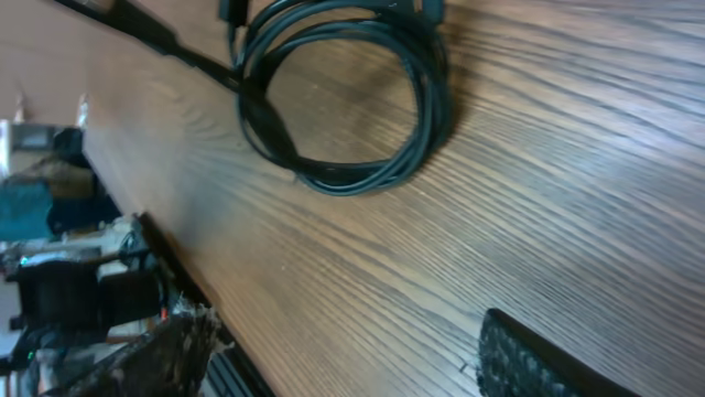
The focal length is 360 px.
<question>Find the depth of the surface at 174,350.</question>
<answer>Estimated at 8 cm.</answer>
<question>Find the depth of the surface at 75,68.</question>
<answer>Estimated at 75 cm.</answer>
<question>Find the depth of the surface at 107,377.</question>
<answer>Estimated at 6 cm.</answer>
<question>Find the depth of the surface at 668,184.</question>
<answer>Estimated at 15 cm.</answer>
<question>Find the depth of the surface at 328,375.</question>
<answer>Estimated at 30 cm.</answer>
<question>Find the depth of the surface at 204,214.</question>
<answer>Estimated at 43 cm.</answer>
